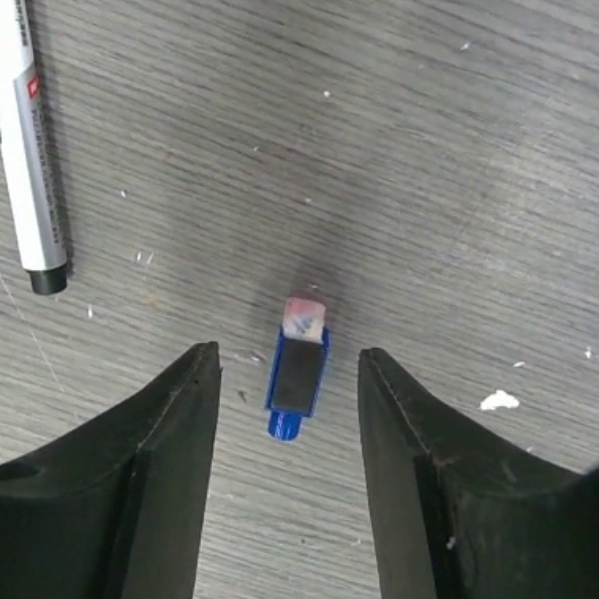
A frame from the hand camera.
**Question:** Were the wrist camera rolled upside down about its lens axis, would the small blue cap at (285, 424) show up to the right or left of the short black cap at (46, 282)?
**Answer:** left

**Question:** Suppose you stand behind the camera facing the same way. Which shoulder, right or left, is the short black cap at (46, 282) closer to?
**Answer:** left

